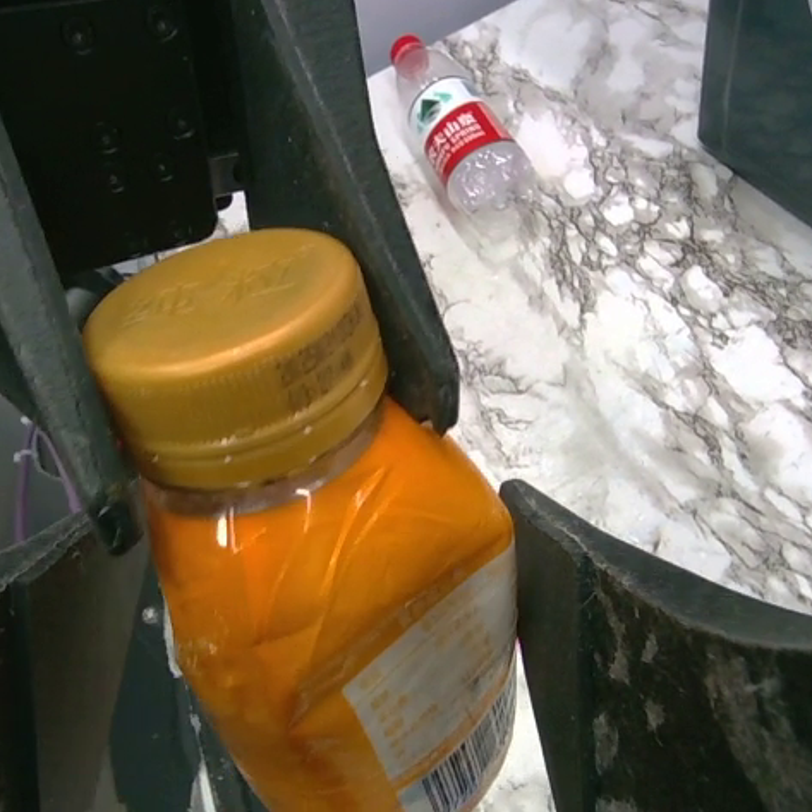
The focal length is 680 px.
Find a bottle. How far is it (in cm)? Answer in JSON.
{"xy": [333, 557], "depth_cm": 8.8}
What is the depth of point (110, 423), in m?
0.08
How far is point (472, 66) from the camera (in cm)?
63.6
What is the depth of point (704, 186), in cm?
50.0
